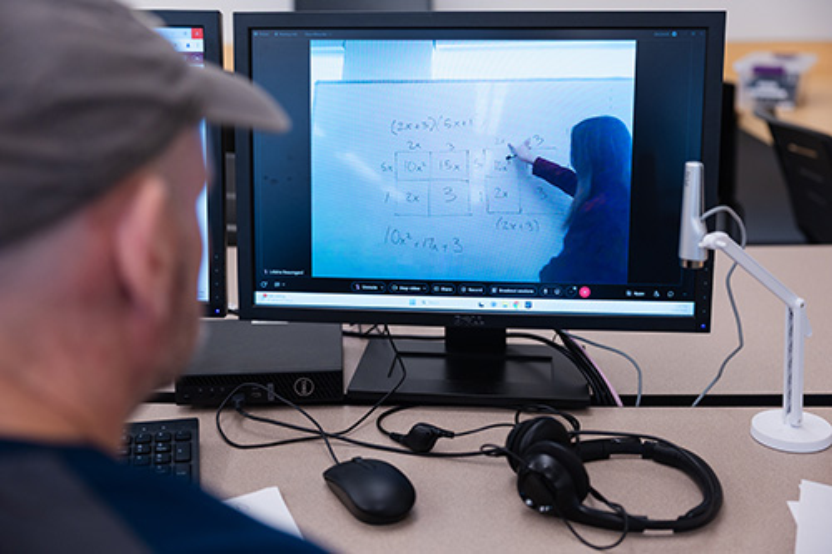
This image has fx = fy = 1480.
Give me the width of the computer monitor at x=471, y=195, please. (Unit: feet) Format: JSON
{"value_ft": 1.6}
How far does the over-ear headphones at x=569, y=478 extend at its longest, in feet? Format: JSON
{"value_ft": 0.6}
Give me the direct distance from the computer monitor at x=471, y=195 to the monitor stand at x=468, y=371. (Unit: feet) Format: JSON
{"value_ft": 0.6}
